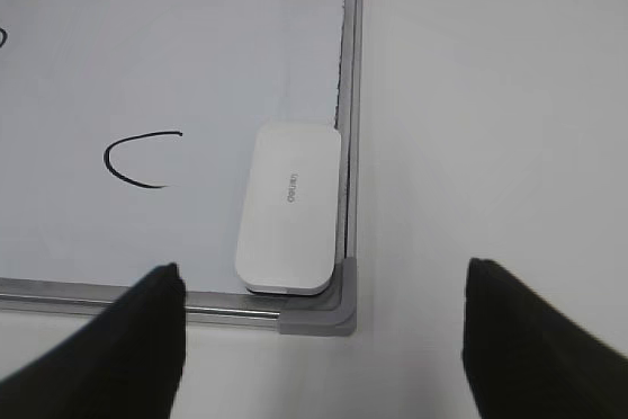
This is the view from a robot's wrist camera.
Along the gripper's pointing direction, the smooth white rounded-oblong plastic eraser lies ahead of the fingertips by 21 centimeters.
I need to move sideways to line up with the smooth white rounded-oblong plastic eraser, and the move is 2 centimeters to the left.
